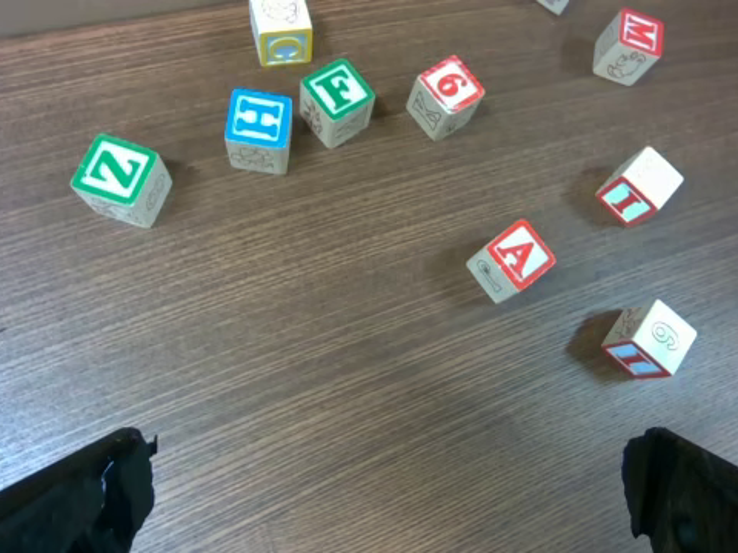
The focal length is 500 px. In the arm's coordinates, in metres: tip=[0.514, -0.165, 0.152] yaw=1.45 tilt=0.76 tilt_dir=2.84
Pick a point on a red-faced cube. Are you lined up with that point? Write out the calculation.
Red-faced cube: pixel (514, 260)
Where the gripper would land if lowered vertically: (338, 437)
Offset right in the image ≈ 0.083 m
Offset up in the image ≈ 0.088 m
Image right, in the arm's axes = (cos(yaw), sin(yaw)) = (cos(1.45), sin(1.45)) = (0.121, 0.993)
Image up, in the arm's axes = (-sin(yaw), cos(yaw)) = (-0.993, 0.121)
Move = offset right · image right + offset up · image up = 0.083 · (0.121, 0.993) + 0.088 · (-0.993, 0.121) = (-0.077, 0.093) m
Target = tip + move = (0.514, -0.165) + (-0.077, 0.093) = (0.437, -0.072) m
Distance to move = √((-0.077)² + 0.093²) = 0.121 m
Lined up (within 0.02 m)? 0.121 ≥ 0.02, so no
